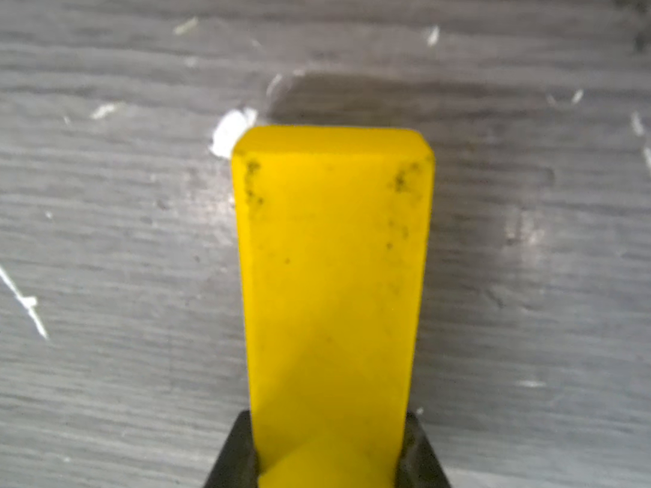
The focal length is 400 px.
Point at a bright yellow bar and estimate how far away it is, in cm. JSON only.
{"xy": [336, 450], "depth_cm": 7.7}
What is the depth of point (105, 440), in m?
0.111
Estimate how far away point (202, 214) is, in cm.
8.0
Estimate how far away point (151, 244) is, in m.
0.085
